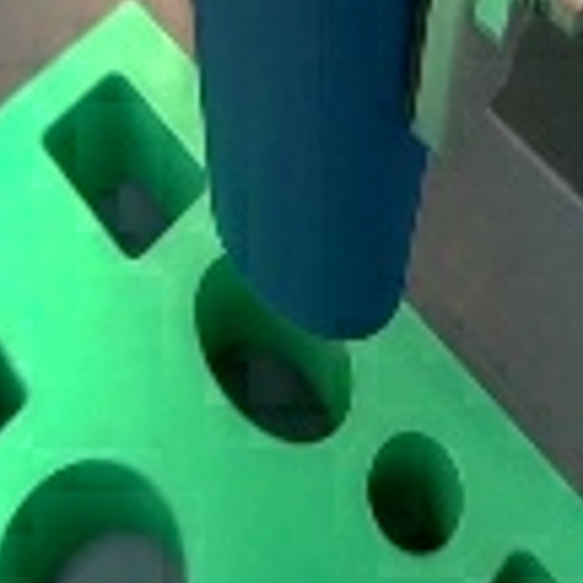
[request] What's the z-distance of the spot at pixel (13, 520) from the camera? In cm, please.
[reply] 23.8
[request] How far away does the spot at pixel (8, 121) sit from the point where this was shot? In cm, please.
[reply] 28.4
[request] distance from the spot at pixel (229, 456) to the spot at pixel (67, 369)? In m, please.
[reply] 0.052
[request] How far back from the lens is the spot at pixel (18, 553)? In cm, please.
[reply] 24.7
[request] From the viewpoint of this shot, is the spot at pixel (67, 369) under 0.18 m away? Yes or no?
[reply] No.
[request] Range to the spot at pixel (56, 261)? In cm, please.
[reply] 26.5
